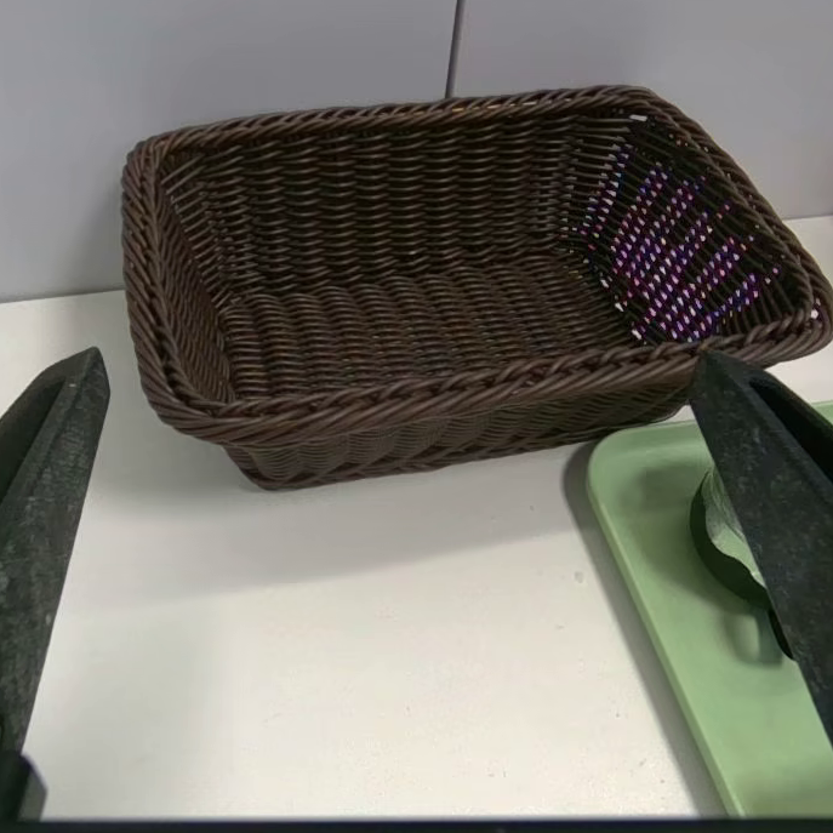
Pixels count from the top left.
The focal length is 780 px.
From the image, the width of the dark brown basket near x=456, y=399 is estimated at 19.2 centimeters.
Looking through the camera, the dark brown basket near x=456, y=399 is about 29.5 centimeters away.
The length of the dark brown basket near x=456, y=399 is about 29.9 centimeters.
